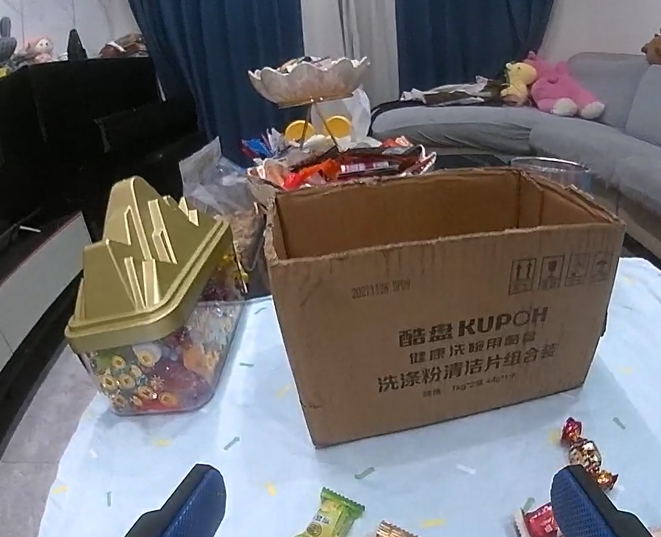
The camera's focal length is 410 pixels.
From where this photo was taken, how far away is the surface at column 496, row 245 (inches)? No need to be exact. about 9 in
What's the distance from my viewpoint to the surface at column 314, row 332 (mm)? about 234 mm
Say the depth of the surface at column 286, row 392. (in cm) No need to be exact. about 34 cm
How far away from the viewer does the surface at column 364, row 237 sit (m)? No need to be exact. about 0.37 m
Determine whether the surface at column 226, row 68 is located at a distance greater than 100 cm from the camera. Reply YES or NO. YES
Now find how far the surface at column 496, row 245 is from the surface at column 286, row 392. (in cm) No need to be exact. about 22 cm
